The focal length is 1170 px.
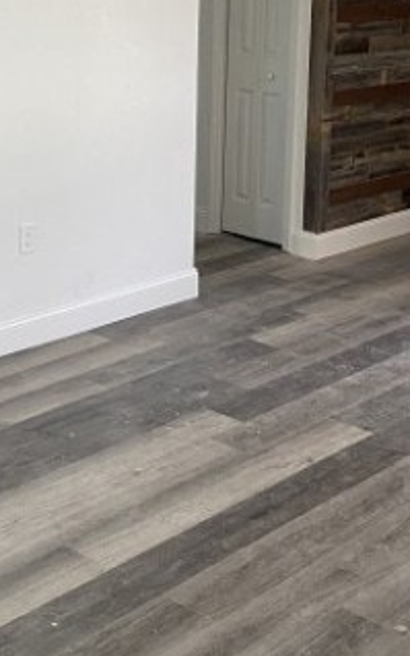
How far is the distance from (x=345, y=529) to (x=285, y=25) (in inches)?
121

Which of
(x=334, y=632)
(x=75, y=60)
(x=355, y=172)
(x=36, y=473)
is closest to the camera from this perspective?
(x=334, y=632)

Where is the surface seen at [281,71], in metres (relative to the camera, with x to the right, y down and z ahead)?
(0.37, -1.27, 5.72)

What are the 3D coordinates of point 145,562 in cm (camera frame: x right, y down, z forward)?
(-15, 59, 315)

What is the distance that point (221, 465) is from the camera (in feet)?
12.0

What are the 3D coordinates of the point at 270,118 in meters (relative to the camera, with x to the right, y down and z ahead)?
(0.33, -1.05, 5.84)

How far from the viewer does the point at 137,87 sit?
4.68 meters

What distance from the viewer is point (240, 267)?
18.4ft

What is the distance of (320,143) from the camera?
5.57m

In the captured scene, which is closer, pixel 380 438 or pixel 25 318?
pixel 380 438

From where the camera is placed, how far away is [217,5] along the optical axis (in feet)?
19.2

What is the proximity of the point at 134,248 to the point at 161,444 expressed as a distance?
1.32 m

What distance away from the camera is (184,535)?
10.7 ft

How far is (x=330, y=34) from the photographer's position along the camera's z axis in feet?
17.8

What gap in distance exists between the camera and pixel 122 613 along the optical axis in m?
2.93

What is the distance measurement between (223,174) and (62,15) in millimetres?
2001

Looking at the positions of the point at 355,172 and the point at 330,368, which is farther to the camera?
the point at 355,172

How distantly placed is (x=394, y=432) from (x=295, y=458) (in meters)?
0.40

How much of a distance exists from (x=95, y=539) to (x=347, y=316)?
2.00m

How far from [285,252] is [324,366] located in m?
1.51

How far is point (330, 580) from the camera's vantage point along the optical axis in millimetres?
3058

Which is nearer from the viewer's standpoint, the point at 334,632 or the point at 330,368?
the point at 334,632

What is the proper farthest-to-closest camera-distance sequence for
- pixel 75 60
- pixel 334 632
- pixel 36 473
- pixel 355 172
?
pixel 355 172 → pixel 75 60 → pixel 36 473 → pixel 334 632
